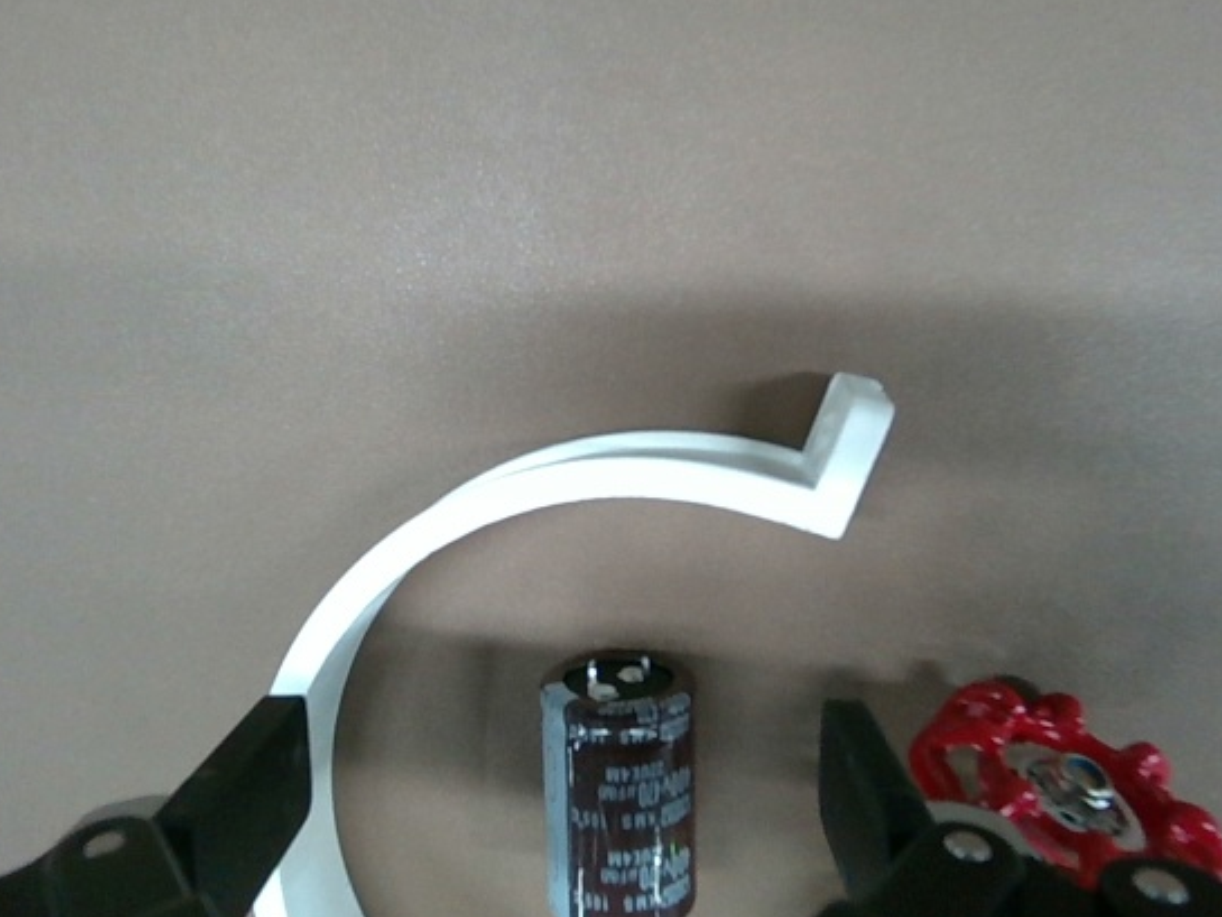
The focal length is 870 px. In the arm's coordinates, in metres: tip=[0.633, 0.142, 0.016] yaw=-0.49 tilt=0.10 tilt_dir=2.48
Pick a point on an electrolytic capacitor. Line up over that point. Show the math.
Electrolytic capacitor: at (619, 790)
Going straight down, the gripper lands at: (564, 746)
Offset right in the picture ≈ 0.011 m
Offset up in the picture ≈ -0.006 m
Picture right, in the arm's axes = (cos(yaw), sin(yaw)) = (cos(-0.49), sin(-0.49)) = (0.882, -0.471)
Picture up, in the arm's axes = (-sin(yaw), cos(yaw)) = (0.471, 0.882)
Move = offset right × picture right + offset up × picture up = 0.011 × (0.882, -0.471) + (-0.006) × (0.471, 0.882) = (0.007, -0.010) m
New position = tip + move = (0.633, 0.142) + (0.007, -0.010) = (0.640, 0.132) m
Length of the move = √(0.007² + (-0.010)²) = 0.012 m
Already lined up (within 0.02 m)? 0.012 < 0.02, so yes
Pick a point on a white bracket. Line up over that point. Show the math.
White bracket: at (568, 489)
Going straight down, the gripper lands at: (564, 746)
Offset right in the picture ≈ 0.002 m
Offset up in the picture ≈ 0.050 m
Picture right, in the arm's axes = (cos(yaw), sin(yaw)) = (cos(-0.49), sin(-0.49)) = (0.882, -0.471)
Picture up, in the arm's axes = (-sin(yaw), cos(yaw)) = (0.471, 0.882)
Move = offset right × picture right + offset up × picture up = 0.002 × (0.882, -0.471) + 0.050 × (0.471, 0.882) = (0.025, 0.043) m
New position = tip + move = (0.633, 0.142) + (0.025, 0.043) = (0.658, 0.185) m
Length of the move = √(0.025² + 0.043²) = 0.050 m
Already lined up (within 0.02 m)? 0.050 ≥ 0.02, so no
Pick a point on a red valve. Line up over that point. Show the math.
Red valve: at (1059, 781)
Going straight down, the gripper lands at: (564, 746)
Offset right in the picture ≈ 0.086 m
Offset up in the picture ≈ 0.000 m
Picture right, in the arm's axes = (cos(yaw), sin(yaw)) = (cos(-0.49), sin(-0.49)) = (0.882, -0.471)
Picture up, in the arm's axes = (-sin(yaw), cos(yaw)) = (0.471, 0.882)
Move = offset right × picture right + offset up × picture up = 0.086 × (0.882, -0.471) + 0.000 × (0.471, 0.882) = (0.076, -0.041) m
New position = tip + move = (0.633, 0.142) + (0.076, -0.041) = (0.709, 0.101) m
Length of the move = √(0.076² + (-0.041)²) = 0.086 m
Already lined up (within 0.02 m)? 0.086 ≥ 0.02, so no
